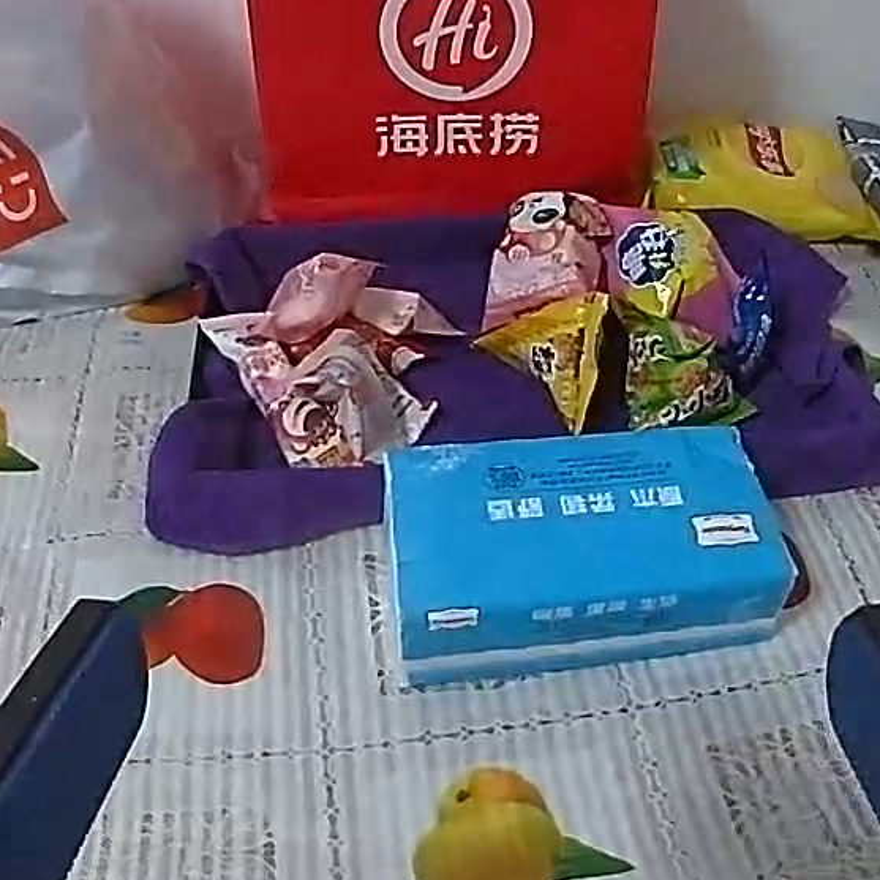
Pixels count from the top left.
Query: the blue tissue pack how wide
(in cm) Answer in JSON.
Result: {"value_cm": 9.3}
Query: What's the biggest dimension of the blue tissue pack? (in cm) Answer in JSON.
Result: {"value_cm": 15.3}
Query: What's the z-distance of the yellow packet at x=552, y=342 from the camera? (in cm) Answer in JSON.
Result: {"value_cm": 47.9}
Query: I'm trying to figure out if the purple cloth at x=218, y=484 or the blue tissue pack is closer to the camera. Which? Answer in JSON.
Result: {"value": "blue tissue pack"}
